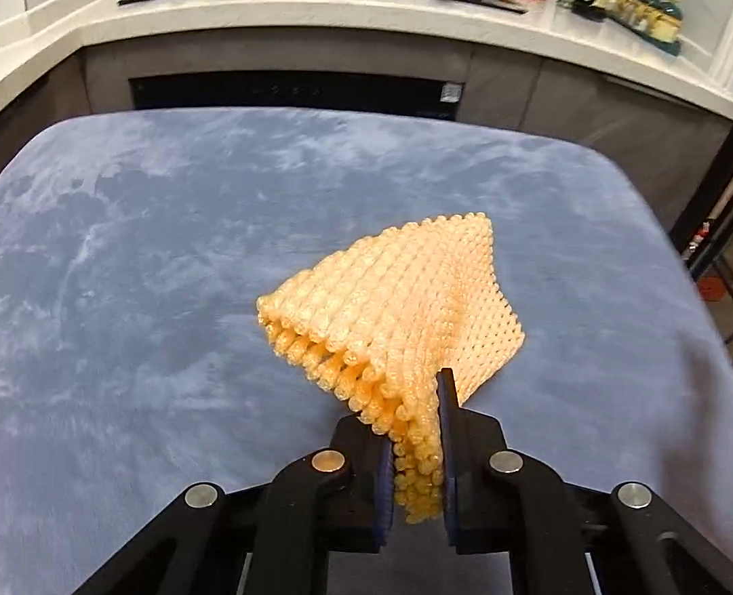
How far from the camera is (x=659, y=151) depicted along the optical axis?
26.36 inches

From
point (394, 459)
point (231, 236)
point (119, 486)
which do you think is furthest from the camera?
point (231, 236)

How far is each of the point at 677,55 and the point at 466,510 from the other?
3.833ft

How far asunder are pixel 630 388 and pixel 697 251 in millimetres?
875

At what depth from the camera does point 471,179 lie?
336mm

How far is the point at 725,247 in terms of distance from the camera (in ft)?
2.32

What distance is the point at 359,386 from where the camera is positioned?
0.10 metres

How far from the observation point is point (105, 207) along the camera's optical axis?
0.918 feet

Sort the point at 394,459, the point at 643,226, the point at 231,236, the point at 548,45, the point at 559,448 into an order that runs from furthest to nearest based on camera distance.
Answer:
the point at 548,45 → the point at 643,226 → the point at 231,236 → the point at 559,448 → the point at 394,459

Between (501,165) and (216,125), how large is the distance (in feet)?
0.90

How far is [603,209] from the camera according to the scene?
1.092 ft

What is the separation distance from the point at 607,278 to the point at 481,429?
24.9 centimetres

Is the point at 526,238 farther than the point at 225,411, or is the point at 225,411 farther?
the point at 526,238

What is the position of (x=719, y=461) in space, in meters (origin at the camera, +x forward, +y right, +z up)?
(0.184, 0.224, -0.114)

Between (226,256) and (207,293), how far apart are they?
31 mm

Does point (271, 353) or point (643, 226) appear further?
point (643, 226)

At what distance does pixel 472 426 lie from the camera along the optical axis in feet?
0.29

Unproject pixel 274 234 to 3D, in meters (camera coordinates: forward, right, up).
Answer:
(0.276, -0.063, 0.042)

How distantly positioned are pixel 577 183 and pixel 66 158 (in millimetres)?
507

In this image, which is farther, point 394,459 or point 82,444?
point 82,444

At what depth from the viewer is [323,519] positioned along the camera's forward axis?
0.222 feet

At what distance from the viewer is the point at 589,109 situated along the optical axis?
0.62 metres

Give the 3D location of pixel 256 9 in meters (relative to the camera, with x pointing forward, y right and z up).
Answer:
(0.498, -0.178, 0.420)
